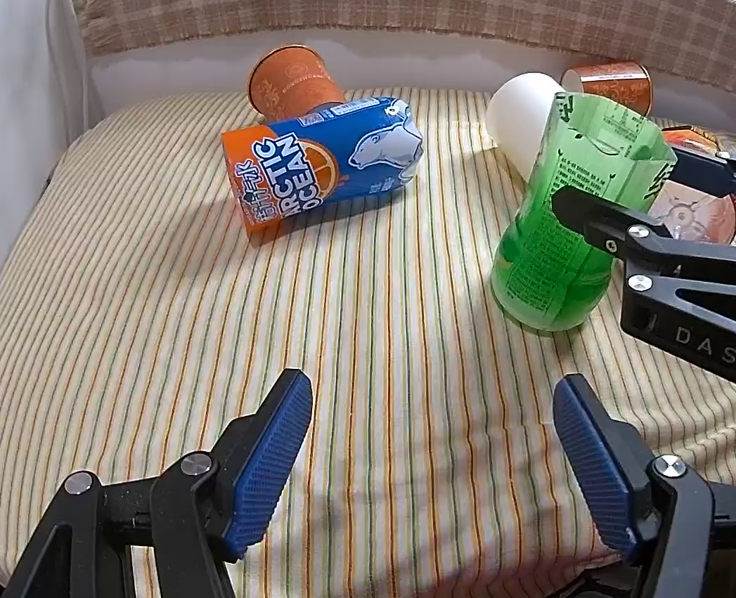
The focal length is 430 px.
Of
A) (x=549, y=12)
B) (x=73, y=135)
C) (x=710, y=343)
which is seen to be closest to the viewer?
(x=710, y=343)

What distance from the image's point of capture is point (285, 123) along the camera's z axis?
0.241m

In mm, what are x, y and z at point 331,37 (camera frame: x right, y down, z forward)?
(-43, -250, 364)

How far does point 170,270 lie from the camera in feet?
0.816

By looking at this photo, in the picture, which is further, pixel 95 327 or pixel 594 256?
pixel 95 327

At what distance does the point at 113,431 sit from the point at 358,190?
20.0 centimetres

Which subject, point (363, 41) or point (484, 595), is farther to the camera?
point (363, 41)

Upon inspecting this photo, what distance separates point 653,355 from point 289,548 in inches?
8.59

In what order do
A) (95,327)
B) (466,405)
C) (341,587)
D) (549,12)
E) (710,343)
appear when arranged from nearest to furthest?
(710,343), (341,587), (466,405), (95,327), (549,12)

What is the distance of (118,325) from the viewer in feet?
0.737

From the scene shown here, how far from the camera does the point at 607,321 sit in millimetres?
228

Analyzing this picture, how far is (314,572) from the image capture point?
155 millimetres

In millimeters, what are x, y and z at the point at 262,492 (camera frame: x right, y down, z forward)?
(-23, 41, 84)

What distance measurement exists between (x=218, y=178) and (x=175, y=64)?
19.1 centimetres

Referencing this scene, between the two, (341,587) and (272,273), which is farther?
(272,273)

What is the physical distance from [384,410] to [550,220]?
0.115 meters

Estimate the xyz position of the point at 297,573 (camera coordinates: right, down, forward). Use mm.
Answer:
(-34, 115, 154)

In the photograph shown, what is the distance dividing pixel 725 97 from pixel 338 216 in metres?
0.515

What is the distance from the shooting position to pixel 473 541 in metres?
0.158

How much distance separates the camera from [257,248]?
261 millimetres

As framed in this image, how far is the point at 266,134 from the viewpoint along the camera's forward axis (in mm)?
233

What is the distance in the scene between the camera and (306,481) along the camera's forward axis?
179 millimetres

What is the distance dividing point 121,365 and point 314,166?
0.157m
